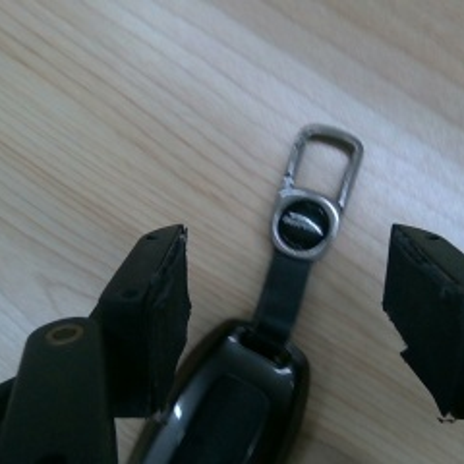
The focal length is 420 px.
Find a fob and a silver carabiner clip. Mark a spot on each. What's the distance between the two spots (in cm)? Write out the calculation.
Fob: pixel (229, 420), depth ≈ 11.7 cm
Silver carabiner clip: pixel (306, 213), depth ≈ 13.0 cm
Difference across the image ≈ 6.3 cm
Depth difference = 13.0 - 11.7 = 1.3 cm
Straight-line distance = √(difference across the image² + depth difference²) = √(6.3² + 1.3²) = 6.4 cm
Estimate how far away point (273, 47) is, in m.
0.142
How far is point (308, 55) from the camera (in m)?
0.141
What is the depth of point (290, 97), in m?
0.140
